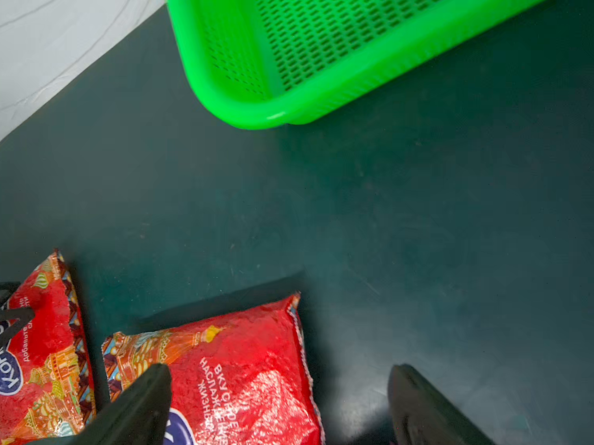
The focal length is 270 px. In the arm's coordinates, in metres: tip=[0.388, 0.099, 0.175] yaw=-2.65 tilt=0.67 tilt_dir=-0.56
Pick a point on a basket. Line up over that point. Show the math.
Basket: pixel (280, 60)
Spot straight below the gripper: (336, 309)
Offset right in the image ≈ -0.051 m
Offset up in the image ≈ 0.236 m
Image right, in the arm's axes = (cos(yaw), sin(yaw)) = (cos(-2.65), sin(-2.65)) = (-0.882, -0.472)
Image up, in the arm's axes = (-sin(yaw), cos(yaw)) = (0.472, -0.882)
Move = offset right · image right + offset up · image up = -0.051 · (-0.882, -0.472) + 0.236 · (0.472, -0.882) = (0.156, -0.184) m
Target = tip + move = (0.388, 0.099) + (0.156, -0.184) = (0.544, -0.085) m
Length of the move = √(0.156² + (-0.184)²) = 0.241 m
Lined up before moving (within 0.02 m)? 0.241 ≥ 0.02, so no
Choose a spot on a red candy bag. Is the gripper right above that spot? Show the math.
Red candy bag: pixel (244, 423)
Spot straight below the gripper: (336, 309)
Offset right in the image ≈ -0.071 m
Offset up in the image ≈ -0.084 m
Image right, in the arm's axes = (cos(yaw), sin(yaw)) = (cos(-2.65), sin(-2.65)) = (-0.882, -0.472)
Image up, in the arm's axes = (-sin(yaw), cos(yaw)) = (0.472, -0.882)
Move = offset right · image right + offset up · image up = -0.071 · (-0.882, -0.472) + (-0.084) · (0.472, -0.882) = (0.023, 0.108) m
Target = tip + move = (0.388, 0.099) + (0.023, 0.108) = (0.411, 0.207) m
Length of the move = √(0.023² + 0.108²) = 0.110 m
Lined up (within 0.02 m)? 0.110 ≥ 0.02, so no
